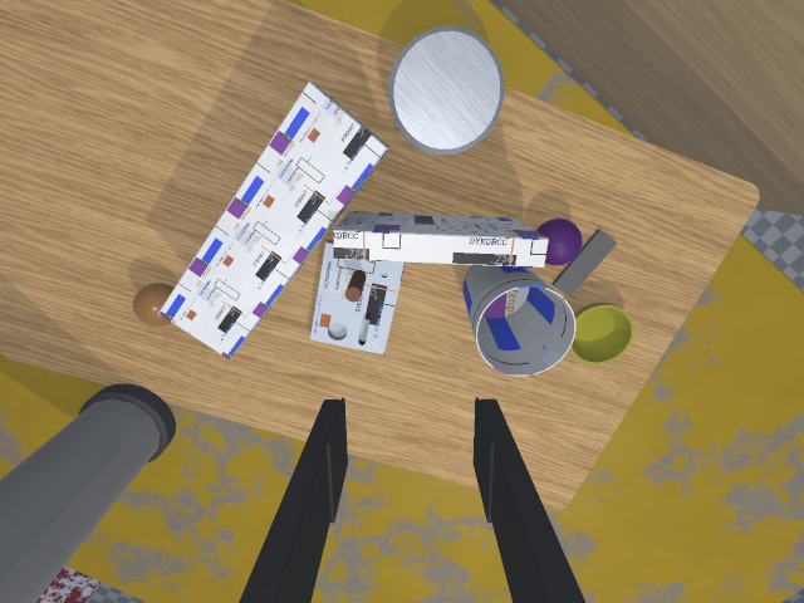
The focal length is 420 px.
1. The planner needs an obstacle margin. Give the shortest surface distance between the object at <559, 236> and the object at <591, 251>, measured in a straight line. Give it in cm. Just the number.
1.5
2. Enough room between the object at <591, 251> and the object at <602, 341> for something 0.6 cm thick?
yep
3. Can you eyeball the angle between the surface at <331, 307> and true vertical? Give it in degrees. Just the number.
90
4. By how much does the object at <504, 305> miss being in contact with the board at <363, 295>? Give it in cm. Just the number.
5.7
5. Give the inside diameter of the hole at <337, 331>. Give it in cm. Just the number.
1.8
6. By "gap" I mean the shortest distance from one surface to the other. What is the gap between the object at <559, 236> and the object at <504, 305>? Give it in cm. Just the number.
1.3
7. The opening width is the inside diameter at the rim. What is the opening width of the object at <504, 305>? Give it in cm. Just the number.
6.8
